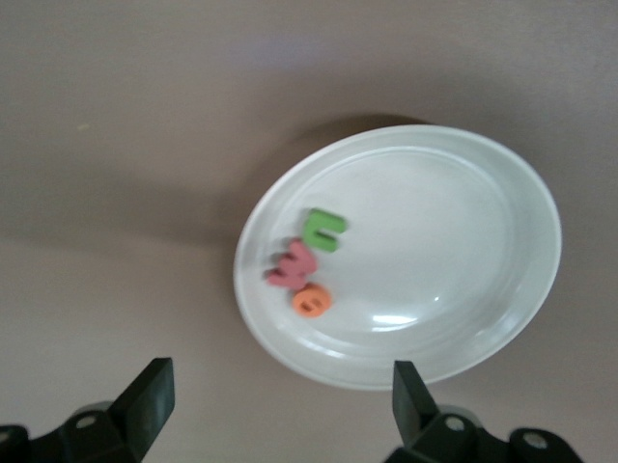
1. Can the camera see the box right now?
No.
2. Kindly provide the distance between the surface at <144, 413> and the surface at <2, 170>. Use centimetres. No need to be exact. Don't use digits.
Eighteen centimetres.
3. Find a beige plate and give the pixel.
<455, 241>
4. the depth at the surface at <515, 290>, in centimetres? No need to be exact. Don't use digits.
Twenty-five centimetres.
